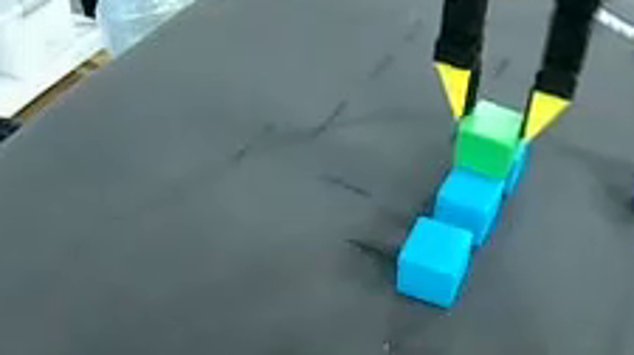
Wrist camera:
Tell me how far into the scene the blue cube at (432, 260) sits, measured from the camera. [inches]
11 in
Would a 2.4 in slot accommodate the blue cube at (432, 260) widthwise?
Yes
